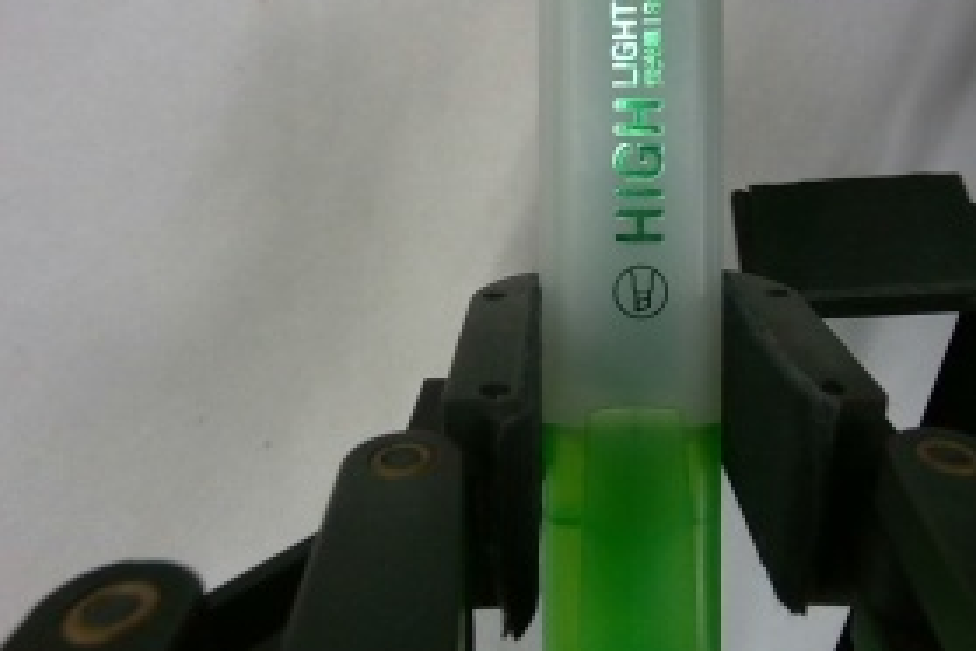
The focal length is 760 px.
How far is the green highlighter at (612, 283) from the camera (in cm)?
8.7
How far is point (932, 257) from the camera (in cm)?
12.4
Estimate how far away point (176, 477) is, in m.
0.149
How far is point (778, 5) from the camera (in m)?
0.192
